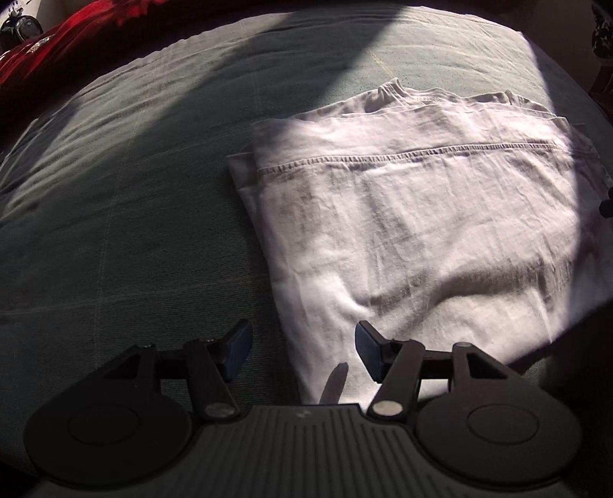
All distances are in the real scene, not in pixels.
Can you measure point (333, 460) to point (251, 198)?
Approximately 20.0 cm.
Checking: how far is point (333, 460) from my camera right now?
Approximately 4.5 cm.
Now find how far point (255, 120) is from point (218, 29).
Approximately 33.8 cm.
